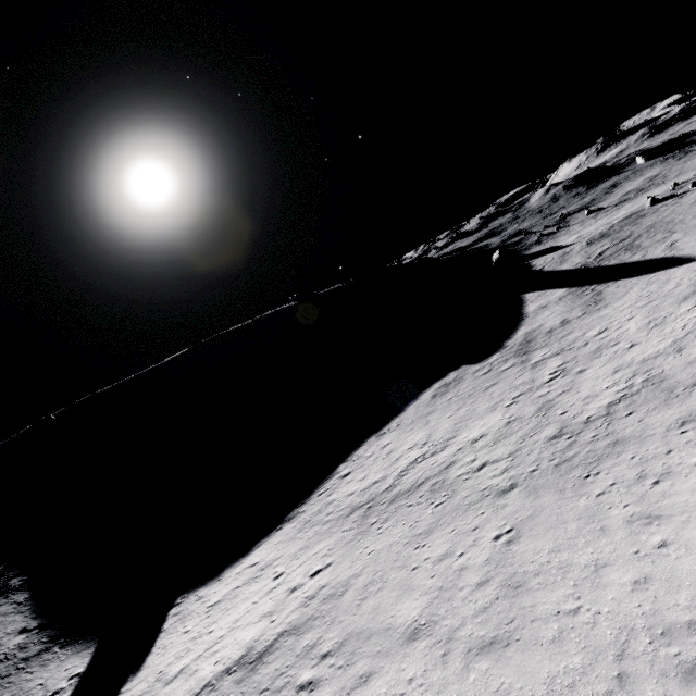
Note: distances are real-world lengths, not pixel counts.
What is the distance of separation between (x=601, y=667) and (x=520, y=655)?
1.73 m

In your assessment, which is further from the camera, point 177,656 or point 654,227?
point 654,227

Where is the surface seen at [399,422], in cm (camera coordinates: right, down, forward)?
(446, 643, 3002)

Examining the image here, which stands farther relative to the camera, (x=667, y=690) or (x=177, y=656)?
(x=177, y=656)

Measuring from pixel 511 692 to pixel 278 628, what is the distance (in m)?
10.7

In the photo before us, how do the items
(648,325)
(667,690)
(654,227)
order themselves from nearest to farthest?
(667,690)
(648,325)
(654,227)

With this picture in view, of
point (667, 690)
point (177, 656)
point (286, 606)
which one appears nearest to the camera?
point (667, 690)

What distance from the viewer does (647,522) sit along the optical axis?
975cm

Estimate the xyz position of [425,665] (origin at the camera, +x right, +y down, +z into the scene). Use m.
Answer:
(2.12, 8.65, 9.50)

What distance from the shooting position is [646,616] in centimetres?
772

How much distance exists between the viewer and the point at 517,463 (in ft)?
51.6

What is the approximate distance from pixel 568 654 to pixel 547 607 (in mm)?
1246

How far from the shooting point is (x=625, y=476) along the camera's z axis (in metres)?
11.7

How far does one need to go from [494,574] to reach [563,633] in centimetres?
272

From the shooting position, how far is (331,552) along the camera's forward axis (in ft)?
59.6

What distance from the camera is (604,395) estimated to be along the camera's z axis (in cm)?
1722

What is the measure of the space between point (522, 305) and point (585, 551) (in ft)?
124

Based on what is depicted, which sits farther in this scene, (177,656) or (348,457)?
(348,457)

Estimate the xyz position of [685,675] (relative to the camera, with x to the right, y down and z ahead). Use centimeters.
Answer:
(633, 614, 652)

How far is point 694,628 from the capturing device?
709 centimetres

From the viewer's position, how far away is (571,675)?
745cm

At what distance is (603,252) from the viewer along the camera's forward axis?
41.5 meters

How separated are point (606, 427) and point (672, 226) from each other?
113 ft
